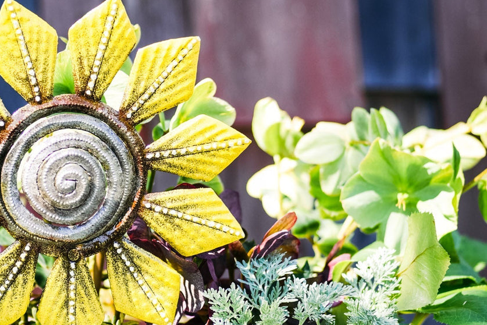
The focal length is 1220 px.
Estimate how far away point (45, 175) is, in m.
0.573
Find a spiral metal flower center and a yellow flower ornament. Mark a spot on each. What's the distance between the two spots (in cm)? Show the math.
Spiral metal flower center: at (67, 173), depth ≈ 57.3 cm
Yellow flower ornament: at (66, 173), depth ≈ 57.3 cm
Offset in the image plane ≈ 0.1 cm
Depth offset = 57.3 - 57.3 = 0.0 cm
Total distance = √(offset in the image plane² + depth offset²) = √(0.1² + 0.0²) = 0.1 cm
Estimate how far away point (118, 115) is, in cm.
58.9
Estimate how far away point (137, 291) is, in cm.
59.3
